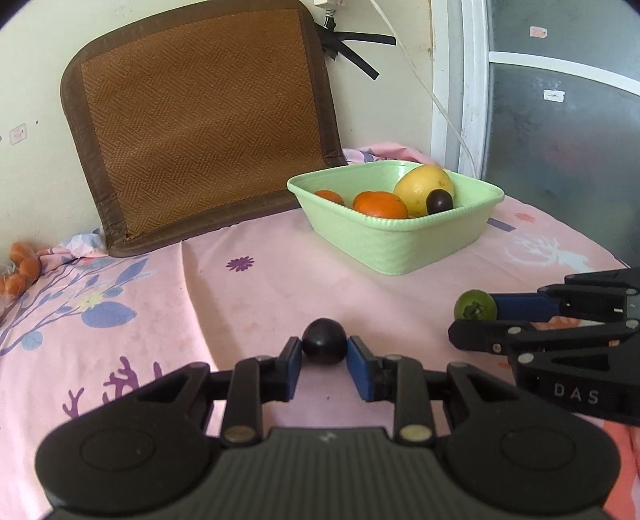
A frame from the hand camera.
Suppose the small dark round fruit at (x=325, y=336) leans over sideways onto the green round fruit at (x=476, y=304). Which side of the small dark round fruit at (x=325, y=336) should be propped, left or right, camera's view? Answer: right
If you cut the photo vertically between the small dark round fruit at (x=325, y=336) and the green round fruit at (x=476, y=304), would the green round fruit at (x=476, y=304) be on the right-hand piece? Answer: yes
